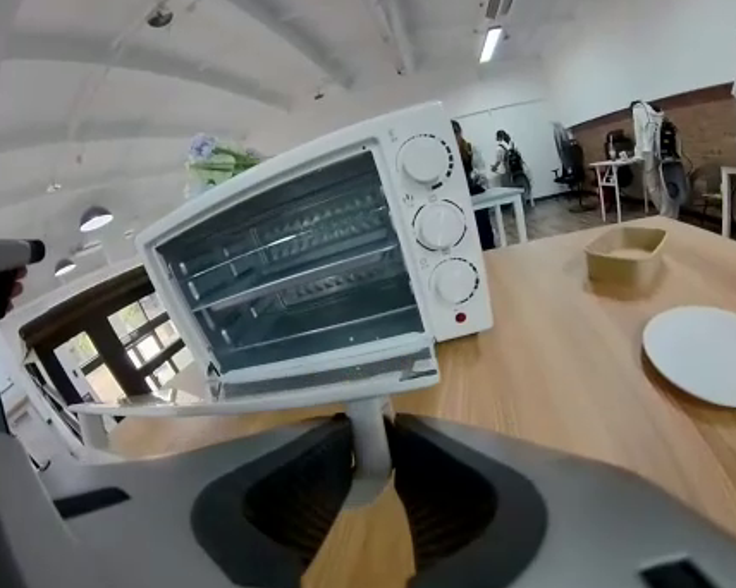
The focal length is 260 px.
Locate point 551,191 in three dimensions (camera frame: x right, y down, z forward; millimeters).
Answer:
(4341, -2433, 5161)

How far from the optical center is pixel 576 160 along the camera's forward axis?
4.193 meters

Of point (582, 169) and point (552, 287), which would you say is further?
point (582, 169)

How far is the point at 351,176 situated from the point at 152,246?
287 mm

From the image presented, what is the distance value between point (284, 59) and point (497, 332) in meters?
5.433

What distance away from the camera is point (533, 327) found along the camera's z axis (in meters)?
0.292

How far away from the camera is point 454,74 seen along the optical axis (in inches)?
178.84

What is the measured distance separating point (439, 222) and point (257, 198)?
0.201 m

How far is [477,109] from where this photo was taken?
15.709 ft

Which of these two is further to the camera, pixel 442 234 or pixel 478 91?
pixel 478 91

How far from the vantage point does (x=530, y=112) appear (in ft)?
14.655

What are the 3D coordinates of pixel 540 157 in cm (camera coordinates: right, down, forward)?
(393.9, -313.1, 486.5)

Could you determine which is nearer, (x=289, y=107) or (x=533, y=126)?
(x=533, y=126)

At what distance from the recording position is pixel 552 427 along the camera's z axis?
0.555 ft

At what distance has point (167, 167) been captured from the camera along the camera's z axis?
5.250m

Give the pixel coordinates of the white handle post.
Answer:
(370, 439)

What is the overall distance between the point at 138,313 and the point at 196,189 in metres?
9.701

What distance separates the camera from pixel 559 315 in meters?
0.292
